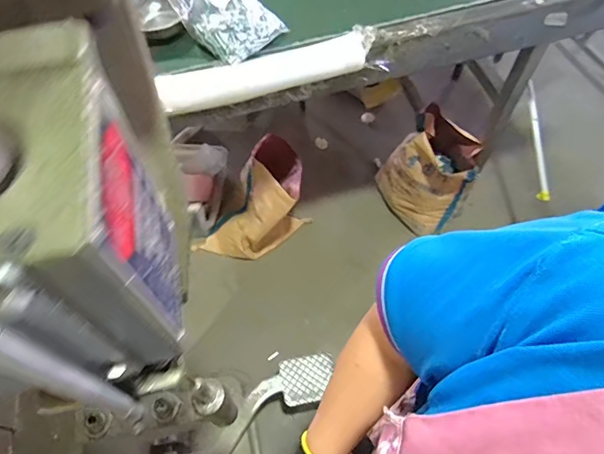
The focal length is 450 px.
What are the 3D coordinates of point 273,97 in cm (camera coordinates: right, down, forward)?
(-6.2, -27.4, 95.6)

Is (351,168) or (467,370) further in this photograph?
(351,168)

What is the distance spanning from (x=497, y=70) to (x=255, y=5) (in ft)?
2.464

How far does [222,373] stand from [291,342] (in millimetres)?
245

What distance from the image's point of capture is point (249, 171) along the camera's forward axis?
1.570 meters

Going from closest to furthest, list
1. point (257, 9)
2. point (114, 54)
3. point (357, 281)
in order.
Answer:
1. point (114, 54)
2. point (257, 9)
3. point (357, 281)

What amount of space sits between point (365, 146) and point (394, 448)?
1.951m

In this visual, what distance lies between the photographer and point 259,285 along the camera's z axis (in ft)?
5.098

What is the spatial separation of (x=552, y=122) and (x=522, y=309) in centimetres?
245.9

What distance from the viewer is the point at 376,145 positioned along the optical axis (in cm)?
214.4

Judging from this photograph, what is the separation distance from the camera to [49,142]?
137 mm

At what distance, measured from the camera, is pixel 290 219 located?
176.5cm

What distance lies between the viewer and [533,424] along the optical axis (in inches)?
8.04

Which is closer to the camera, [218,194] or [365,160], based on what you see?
[218,194]

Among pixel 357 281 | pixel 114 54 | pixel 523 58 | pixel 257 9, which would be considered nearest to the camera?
pixel 114 54

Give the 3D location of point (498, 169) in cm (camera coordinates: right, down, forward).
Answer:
(78.0, -23.0, 186.1)

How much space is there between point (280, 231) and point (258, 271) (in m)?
0.233

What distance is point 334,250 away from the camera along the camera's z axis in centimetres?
161.9

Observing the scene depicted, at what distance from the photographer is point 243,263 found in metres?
1.586

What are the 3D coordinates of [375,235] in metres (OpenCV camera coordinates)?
(0.264, 0.032, 1.676)

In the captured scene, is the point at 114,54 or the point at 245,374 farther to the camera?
the point at 245,374

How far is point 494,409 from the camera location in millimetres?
222

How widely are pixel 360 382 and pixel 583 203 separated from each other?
1.735 metres
